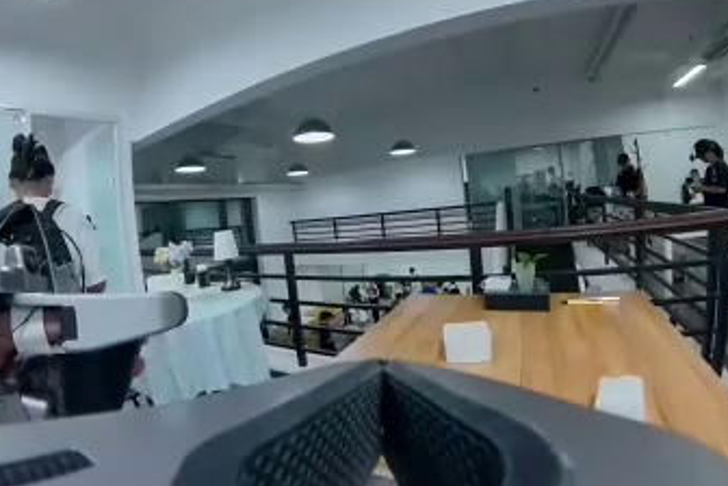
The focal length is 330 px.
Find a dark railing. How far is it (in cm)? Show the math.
Pixel: (449, 218)
Edges: (294, 235), (495, 215)
Span in the image = √((495 − 294)² + (235 − 215)²) = 202 px
Real span ≈ 468.8 cm
Distance from the camera = focal length × real span / span in the image = 330 × 468.8 / 202 = 765.9 cm
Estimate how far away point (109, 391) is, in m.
0.17
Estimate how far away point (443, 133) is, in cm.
655.9
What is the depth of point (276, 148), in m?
6.97
